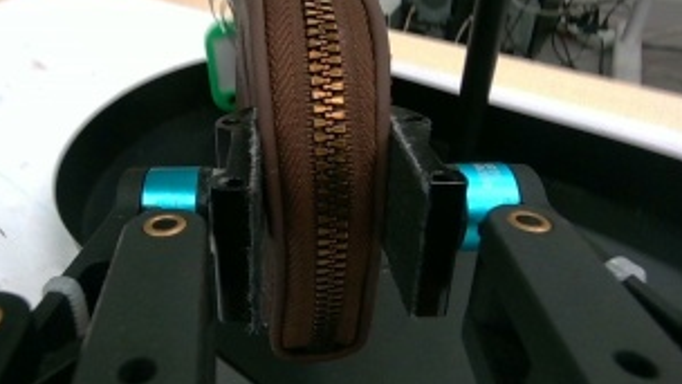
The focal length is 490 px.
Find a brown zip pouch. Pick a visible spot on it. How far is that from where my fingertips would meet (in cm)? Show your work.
Where the fingertips would meet: pixel (318, 205), depth ≈ 11.2 cm
Brown zip pouch: pixel (308, 16), depth ≈ 10.0 cm
Ahead = object depth - fingertip depth = 10.0 - 11.2 = -1.2 cm
Right of the fingertips ≈ -0.3 cm
Down from the fingertips ≈ -3.9 cm
Straight-line distance = √(ahead² + right² + down²) = √((-1.2)² + (-0.3)² + (-3.9)²) = 4.1 cm
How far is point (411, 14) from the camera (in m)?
1.405
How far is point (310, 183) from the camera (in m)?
0.099
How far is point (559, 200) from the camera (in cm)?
19.9
